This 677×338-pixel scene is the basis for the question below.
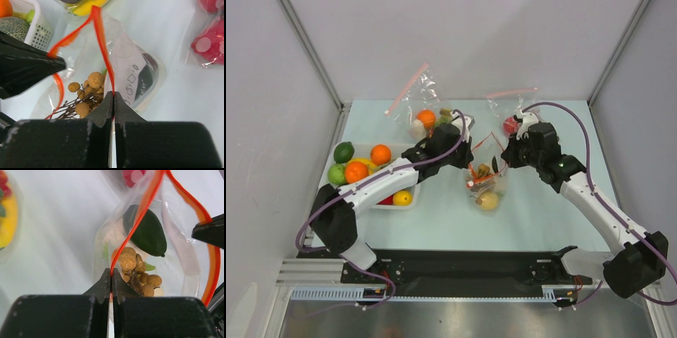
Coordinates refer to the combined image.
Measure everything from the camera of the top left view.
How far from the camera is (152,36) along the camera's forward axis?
0.349m

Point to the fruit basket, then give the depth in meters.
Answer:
[42, 35], 0.383 meters

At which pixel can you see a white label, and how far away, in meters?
(134, 82), 0.187 meters

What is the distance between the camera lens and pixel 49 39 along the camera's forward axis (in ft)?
1.382

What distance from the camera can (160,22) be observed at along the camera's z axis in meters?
0.345

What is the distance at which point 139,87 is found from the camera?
19.1cm

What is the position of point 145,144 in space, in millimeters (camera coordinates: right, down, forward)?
(7, 13, 30)

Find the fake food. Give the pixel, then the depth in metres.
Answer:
(87,82), 0.237 metres

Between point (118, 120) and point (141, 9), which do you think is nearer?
point (118, 120)

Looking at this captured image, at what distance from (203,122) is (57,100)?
38.8 cm

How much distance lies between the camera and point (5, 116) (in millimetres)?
480

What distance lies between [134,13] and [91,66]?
18.4 cm

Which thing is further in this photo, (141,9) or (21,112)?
(21,112)

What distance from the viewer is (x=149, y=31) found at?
0.352m

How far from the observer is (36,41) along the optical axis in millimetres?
371

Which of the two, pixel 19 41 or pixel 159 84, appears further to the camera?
pixel 159 84

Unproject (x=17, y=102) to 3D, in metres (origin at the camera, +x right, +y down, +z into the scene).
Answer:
(-0.327, 0.059, 0.460)

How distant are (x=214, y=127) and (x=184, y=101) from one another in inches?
3.18

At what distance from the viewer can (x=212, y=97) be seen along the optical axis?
30.0 centimetres

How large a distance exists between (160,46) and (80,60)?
0.733 feet
